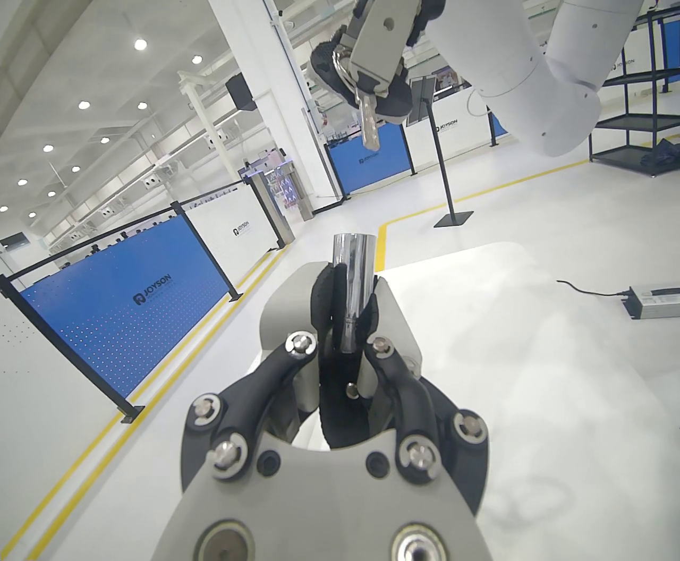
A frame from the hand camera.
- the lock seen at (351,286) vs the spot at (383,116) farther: the spot at (383,116)
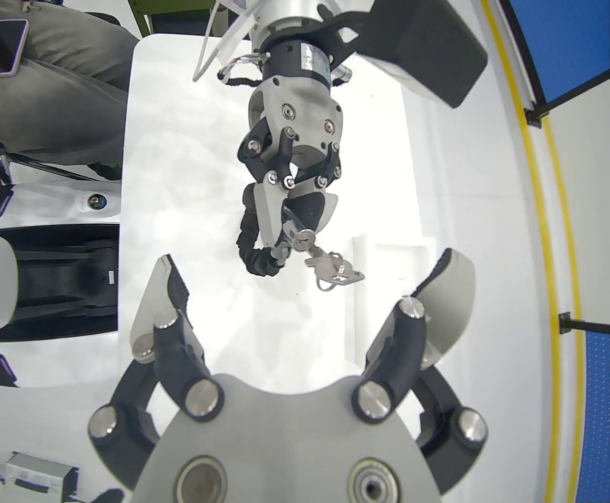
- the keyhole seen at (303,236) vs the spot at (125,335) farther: the spot at (125,335)
